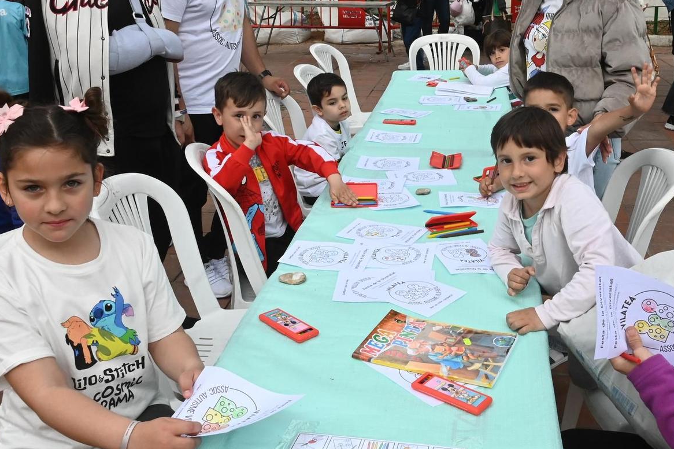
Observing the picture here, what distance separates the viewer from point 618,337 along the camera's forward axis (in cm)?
153

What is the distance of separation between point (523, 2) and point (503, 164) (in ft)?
4.33

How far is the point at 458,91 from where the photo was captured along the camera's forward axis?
441cm

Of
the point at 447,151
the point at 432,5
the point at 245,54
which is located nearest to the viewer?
the point at 447,151

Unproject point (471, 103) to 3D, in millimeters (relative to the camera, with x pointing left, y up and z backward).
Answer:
(-802, 722, -4146)

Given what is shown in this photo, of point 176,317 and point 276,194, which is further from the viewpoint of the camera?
point 276,194

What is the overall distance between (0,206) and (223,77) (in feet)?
3.66

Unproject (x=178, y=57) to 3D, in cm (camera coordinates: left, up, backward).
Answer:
(64, 69, -293)

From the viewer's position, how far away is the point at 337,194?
2.66m

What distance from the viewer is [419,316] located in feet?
6.18

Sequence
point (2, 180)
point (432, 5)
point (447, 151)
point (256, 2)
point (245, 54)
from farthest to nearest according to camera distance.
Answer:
point (256, 2), point (432, 5), point (245, 54), point (447, 151), point (2, 180)

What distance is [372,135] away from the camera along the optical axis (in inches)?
140

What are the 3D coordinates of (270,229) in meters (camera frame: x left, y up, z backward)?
(0.28, -0.02, -3.12)

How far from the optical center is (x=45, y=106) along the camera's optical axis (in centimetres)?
173

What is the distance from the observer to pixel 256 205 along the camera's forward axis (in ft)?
9.81

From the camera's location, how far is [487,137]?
346 cm

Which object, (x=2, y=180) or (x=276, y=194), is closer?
(x=2, y=180)

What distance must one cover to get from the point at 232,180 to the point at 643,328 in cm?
170

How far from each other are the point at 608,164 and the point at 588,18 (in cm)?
65

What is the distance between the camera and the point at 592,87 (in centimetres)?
278

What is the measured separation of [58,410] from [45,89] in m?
1.50

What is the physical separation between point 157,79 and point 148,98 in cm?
9

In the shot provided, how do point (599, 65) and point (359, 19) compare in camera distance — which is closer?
point (599, 65)
